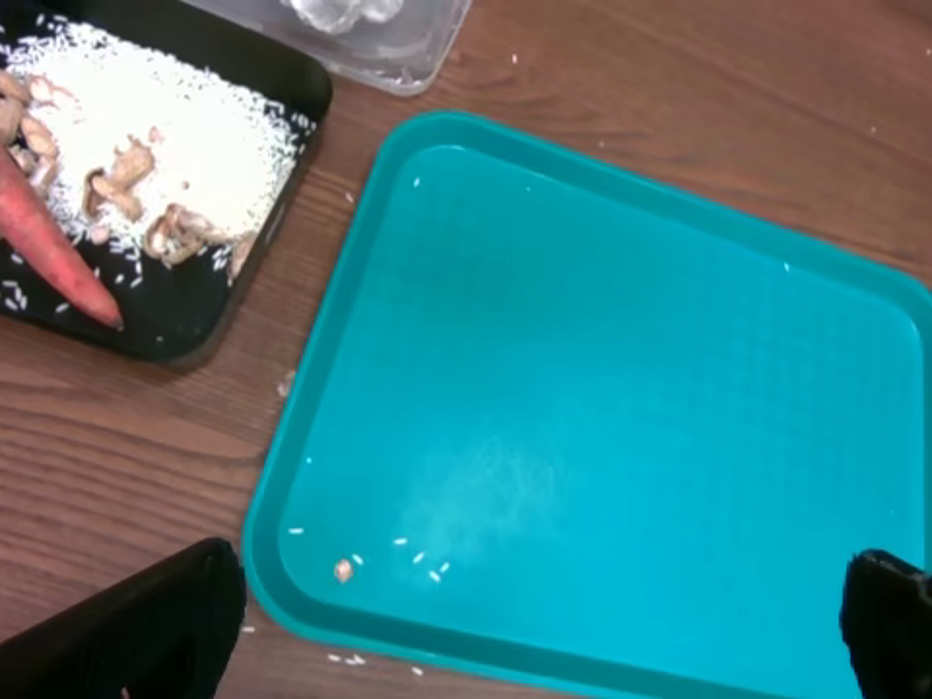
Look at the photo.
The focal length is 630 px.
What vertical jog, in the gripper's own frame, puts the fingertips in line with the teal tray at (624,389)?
11.3 cm down.
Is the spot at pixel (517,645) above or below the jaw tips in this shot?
Below.
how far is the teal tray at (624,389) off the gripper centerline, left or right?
4.7 cm right.
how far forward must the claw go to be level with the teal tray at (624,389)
25.6 cm.
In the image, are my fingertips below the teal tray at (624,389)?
Yes.
